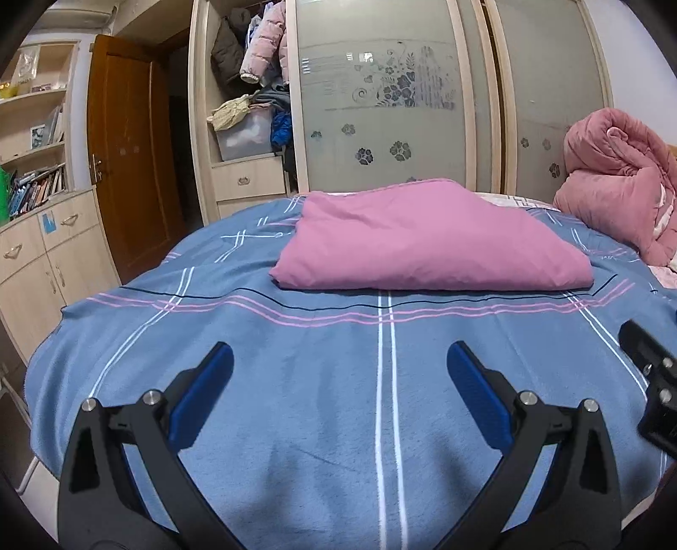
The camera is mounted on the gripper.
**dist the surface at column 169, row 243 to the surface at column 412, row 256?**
2187 millimetres

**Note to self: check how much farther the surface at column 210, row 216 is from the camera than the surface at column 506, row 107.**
454 millimetres

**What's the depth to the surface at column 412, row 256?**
324 millimetres

